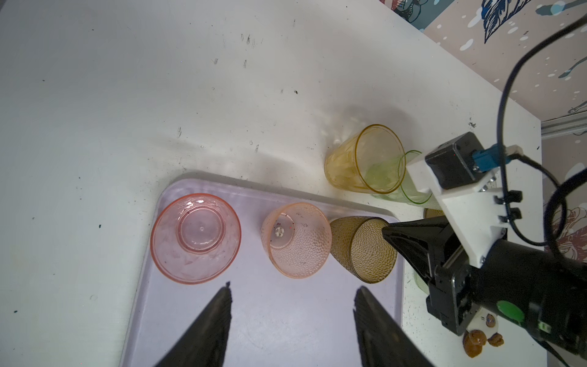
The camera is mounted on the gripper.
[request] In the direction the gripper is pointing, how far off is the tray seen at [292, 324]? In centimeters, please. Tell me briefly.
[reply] Approximately 10.9 cm.
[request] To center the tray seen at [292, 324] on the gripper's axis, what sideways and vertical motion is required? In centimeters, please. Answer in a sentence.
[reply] Shift 0.2 cm right and 20.7 cm down.
